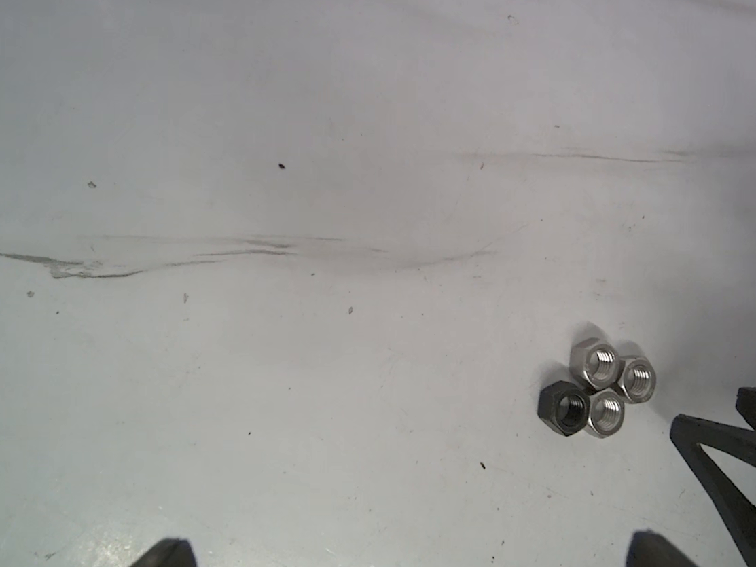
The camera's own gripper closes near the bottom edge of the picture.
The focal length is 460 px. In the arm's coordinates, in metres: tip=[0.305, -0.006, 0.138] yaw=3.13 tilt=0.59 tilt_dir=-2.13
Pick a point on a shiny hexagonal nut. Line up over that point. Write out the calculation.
Shiny hexagonal nut: at (594, 359)
Spot straight below the gripper: (306, 419)
Offset right in the picture ≈ 0.160 m
Offset up in the picture ≈ 0.021 m
Picture right, in the arm's axes = (cos(yaw), sin(yaw)) = (cos(3.13), sin(3.13)) = (-1.000, 0.012)
Picture up, in the arm's axes = (-sin(yaw), cos(yaw)) = (-0.012, -1.000)
Move = offset right × picture right + offset up × picture up = 0.160 × (-1.000, 0.012) + 0.021 × (-0.012, -1.000) = (-0.160, -0.019) m
Goal = tip + move = (0.305, -0.006) + (-0.160, -0.019) = (0.145, -0.025) m
Length of the move = √((-0.160)² + (-0.019)²) = 0.161 m
Lined up before the move (within 0.02 m)? 0.161 ≥ 0.02, so no
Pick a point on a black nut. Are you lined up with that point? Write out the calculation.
Black nut: at (562, 399)
Spot straight below the gripper: (306, 419)
Offset right in the picture ≈ 0.138 m
Offset up in the picture ≈ 0.001 m
Picture right, in the arm's axes = (cos(yaw), sin(yaw)) = (cos(3.13), sin(3.13)) = (-1.000, 0.012)
Picture up, in the arm's axes = (-sin(yaw), cos(yaw)) = (-0.012, -1.000)
Move = offset right × picture right + offset up × picture up = 0.138 × (-1.000, 0.012) + 0.001 × (-0.012, -1.000) = (-0.138, 0.001) m
Goal = tip + move = (0.305, -0.006) + (-0.138, 0.001) = (0.167, -0.005) m
Length of the move = √((-0.138)² + 0.001²) = 0.138 m
Lined up (within 0.02 m)? 0.138 ≥ 0.02, so no
